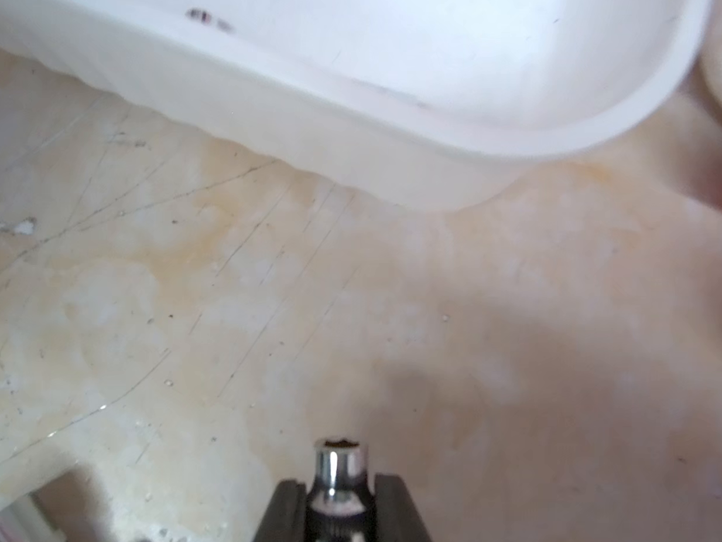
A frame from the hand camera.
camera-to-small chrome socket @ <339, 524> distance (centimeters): 8.2
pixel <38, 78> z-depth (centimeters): 14.5
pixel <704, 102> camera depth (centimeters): 17.4
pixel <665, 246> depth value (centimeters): 15.9
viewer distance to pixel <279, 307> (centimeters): 13.6
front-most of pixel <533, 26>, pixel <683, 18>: pixel <683, 18>
